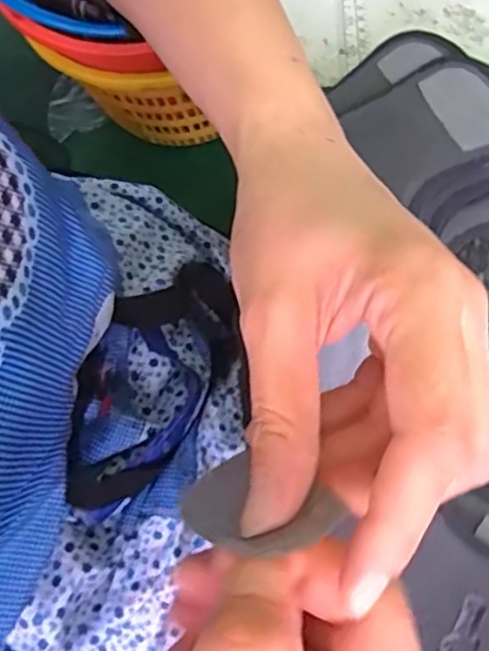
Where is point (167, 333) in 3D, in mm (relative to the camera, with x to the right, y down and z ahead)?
(-50, 2, 460)

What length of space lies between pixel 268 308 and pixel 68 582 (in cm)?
29.3

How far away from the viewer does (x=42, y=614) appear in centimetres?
41.1

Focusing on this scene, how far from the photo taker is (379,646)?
0.548 ft

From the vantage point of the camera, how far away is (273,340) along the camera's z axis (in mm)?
186

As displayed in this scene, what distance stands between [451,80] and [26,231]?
9.47 inches

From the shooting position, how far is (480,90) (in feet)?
1.107

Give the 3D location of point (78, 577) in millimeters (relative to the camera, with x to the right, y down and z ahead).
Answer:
(-95, 145, 416)

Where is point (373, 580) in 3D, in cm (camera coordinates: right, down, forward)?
(3.2, 5.9, 15.7)

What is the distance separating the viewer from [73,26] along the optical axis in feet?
3.142

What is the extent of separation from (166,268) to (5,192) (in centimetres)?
21.8

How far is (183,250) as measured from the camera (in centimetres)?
50.0

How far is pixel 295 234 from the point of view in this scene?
19.0cm

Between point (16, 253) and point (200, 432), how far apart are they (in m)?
0.238

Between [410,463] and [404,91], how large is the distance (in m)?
0.266

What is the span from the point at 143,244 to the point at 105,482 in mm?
167

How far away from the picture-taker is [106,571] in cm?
43.1

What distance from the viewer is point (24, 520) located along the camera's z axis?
1.310 ft
